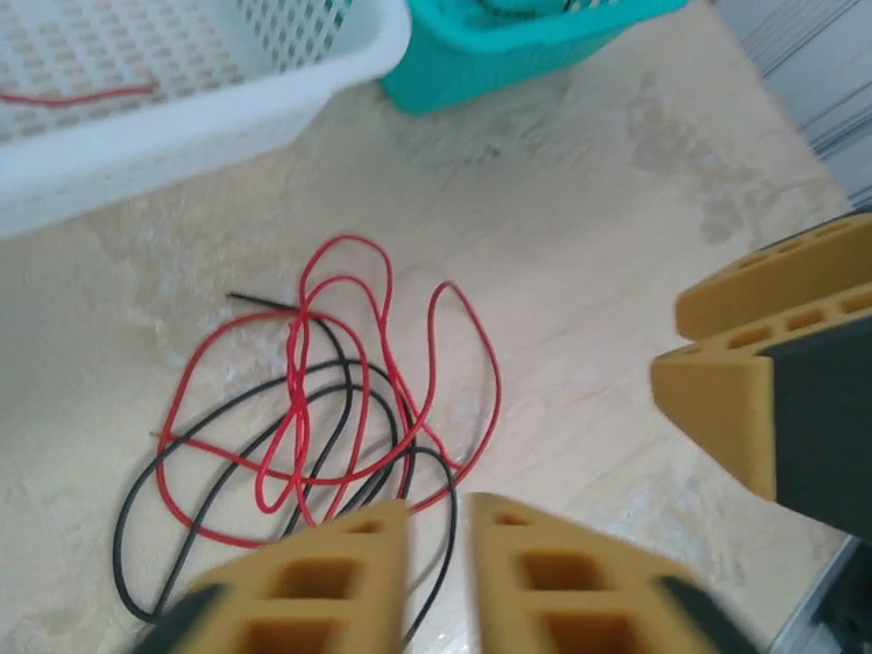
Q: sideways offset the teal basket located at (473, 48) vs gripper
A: Right 1.8 cm.
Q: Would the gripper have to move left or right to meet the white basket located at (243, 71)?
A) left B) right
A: A) left
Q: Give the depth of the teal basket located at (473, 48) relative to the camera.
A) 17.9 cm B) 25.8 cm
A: B) 25.8 cm
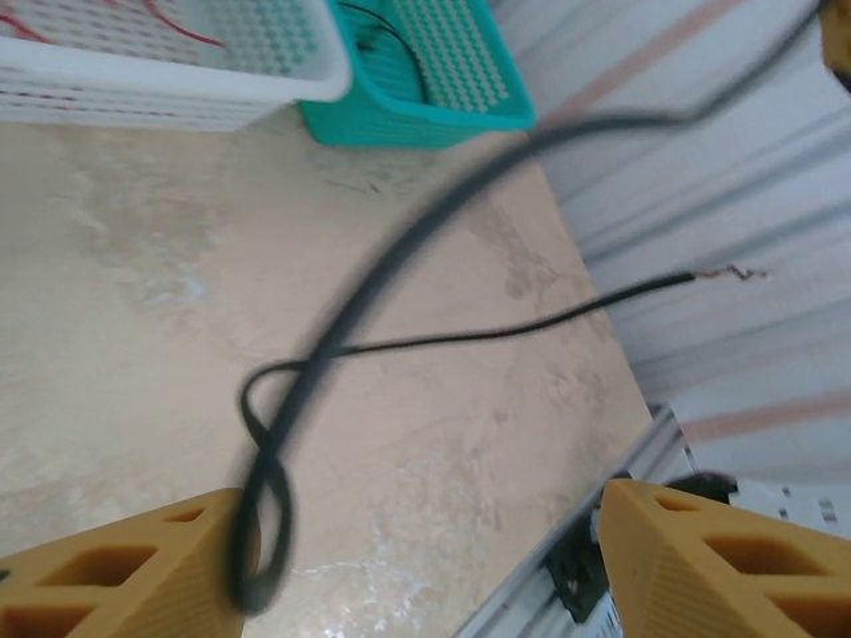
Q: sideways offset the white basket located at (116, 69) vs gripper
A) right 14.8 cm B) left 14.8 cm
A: B) left 14.8 cm
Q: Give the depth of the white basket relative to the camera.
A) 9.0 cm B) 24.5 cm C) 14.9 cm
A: B) 24.5 cm
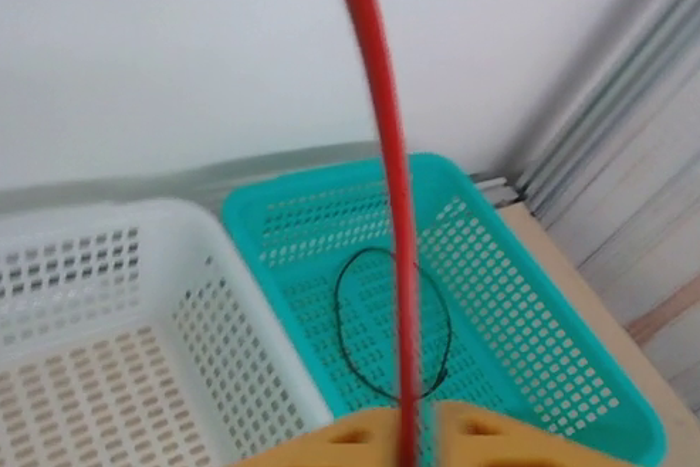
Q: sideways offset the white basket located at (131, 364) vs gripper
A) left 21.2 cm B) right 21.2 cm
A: A) left 21.2 cm
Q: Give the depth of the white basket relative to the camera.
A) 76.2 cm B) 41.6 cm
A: B) 41.6 cm
